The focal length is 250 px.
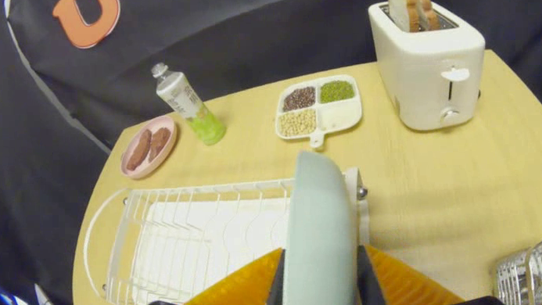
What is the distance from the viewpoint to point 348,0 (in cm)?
47.0

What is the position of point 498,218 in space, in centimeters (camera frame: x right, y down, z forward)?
(28.9, 10.3, 21.6)

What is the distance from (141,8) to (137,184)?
0.542 m

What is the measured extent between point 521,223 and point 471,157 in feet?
0.480

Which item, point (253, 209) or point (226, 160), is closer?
point (253, 209)

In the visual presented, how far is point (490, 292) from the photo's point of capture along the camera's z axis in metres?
0.158

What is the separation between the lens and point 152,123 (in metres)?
0.721

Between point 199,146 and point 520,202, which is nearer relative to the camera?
point 520,202

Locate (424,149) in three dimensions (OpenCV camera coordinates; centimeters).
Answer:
(23.7, -0.5, 34.2)

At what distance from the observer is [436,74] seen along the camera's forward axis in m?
0.257

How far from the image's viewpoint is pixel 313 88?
54.1 centimetres

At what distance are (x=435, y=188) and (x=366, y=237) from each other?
0.417ft

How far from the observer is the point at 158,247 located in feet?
1.317

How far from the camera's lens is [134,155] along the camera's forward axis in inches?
25.49

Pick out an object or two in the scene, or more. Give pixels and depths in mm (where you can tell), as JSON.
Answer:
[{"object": "pink dish", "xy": [148, 148], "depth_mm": 651}, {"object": "tilted bottle", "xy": [188, 103], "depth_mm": 459}, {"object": "pale blue-green plate", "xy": [319, 256]}, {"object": "white toaster", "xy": [428, 68], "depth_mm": 254}, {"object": "white divided tray", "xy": [319, 107], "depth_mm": 486}, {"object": "white wire dish rack", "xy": [182, 240]}]

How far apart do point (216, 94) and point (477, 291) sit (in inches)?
31.81

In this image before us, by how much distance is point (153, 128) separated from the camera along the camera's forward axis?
0.714m

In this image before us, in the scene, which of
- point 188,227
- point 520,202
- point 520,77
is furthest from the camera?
point 520,77
